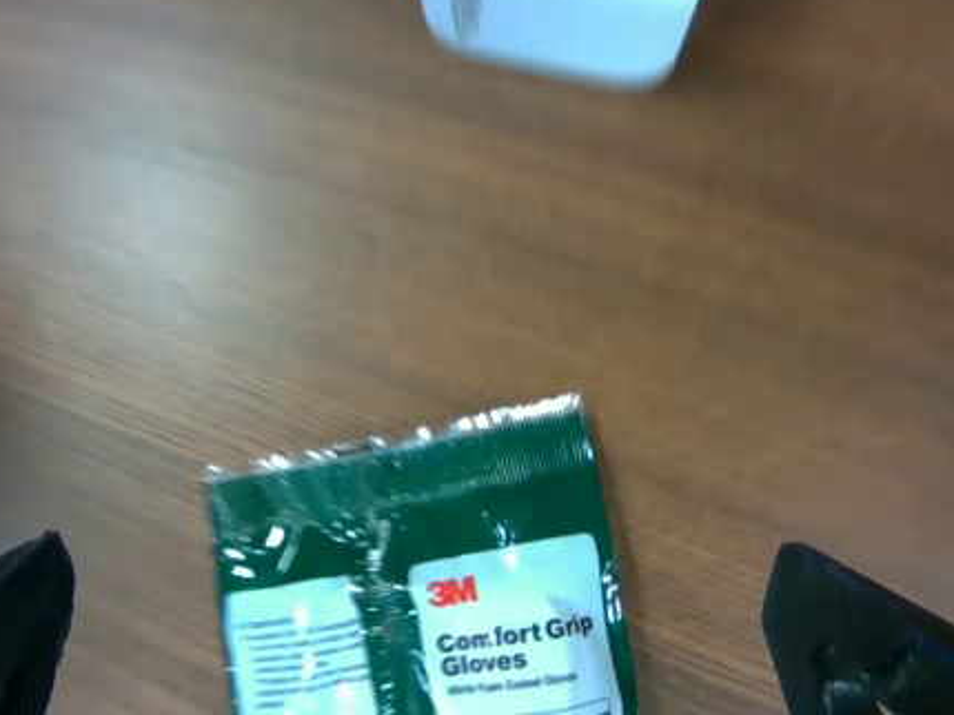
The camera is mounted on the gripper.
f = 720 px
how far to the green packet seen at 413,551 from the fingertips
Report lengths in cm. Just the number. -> 14.5
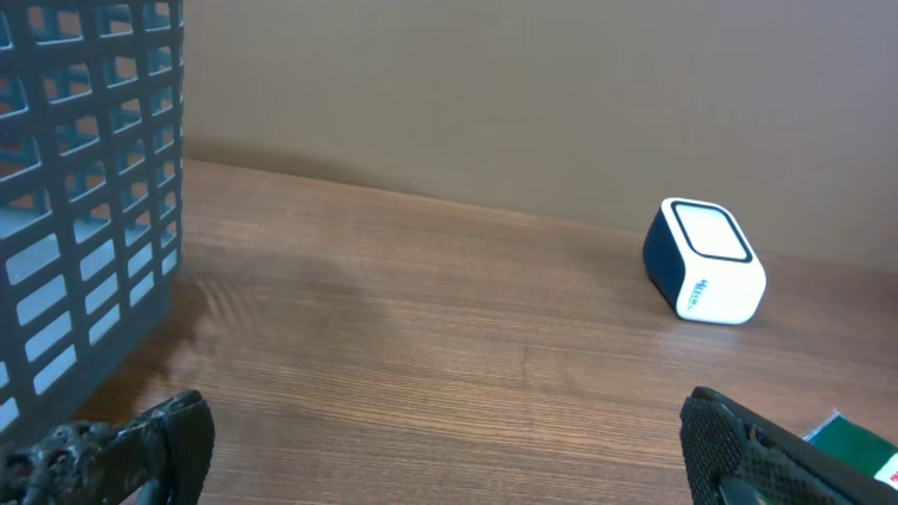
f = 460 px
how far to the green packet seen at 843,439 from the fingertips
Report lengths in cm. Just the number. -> 39.5
